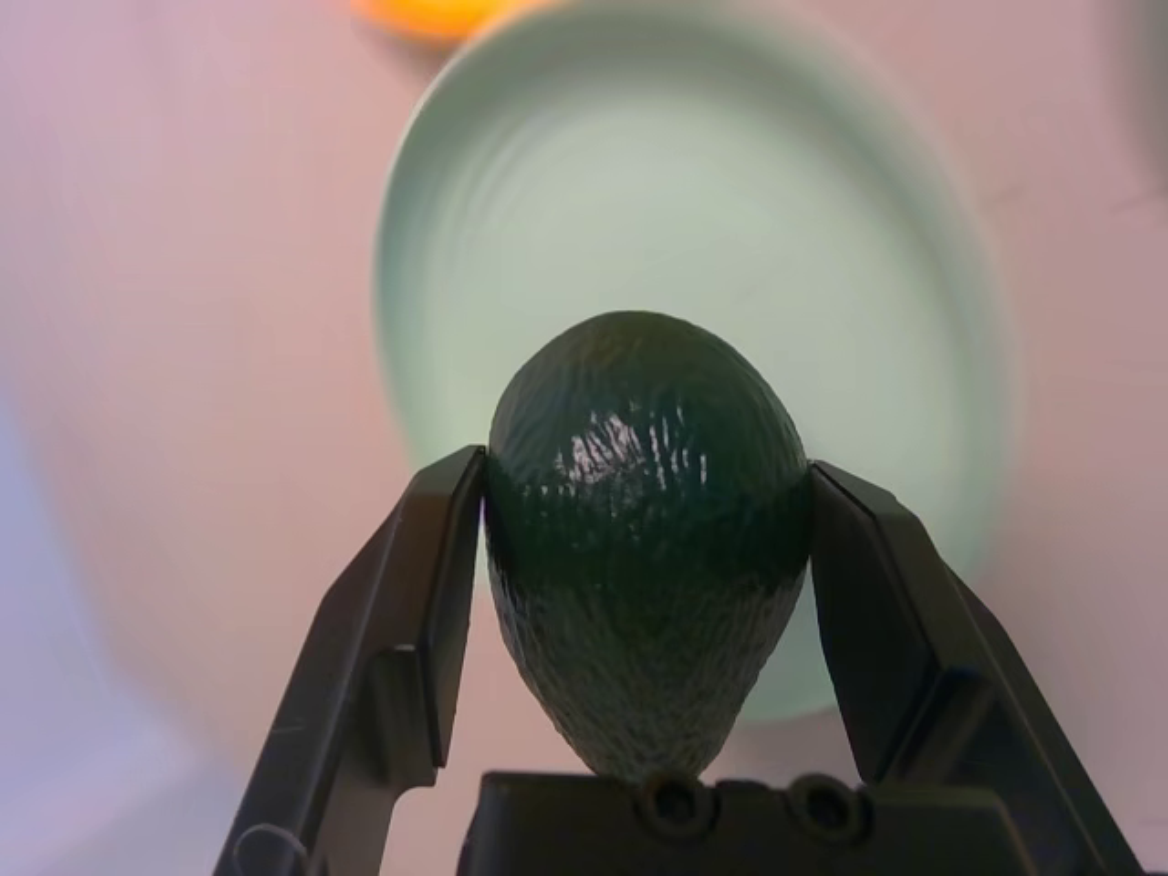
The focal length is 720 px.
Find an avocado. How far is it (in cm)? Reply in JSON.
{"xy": [646, 510], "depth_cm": 9.8}
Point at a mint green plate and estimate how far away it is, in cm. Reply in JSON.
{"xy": [676, 159], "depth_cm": 17.3}
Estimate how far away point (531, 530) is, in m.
0.104
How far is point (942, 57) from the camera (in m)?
0.135
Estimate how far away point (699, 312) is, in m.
0.186
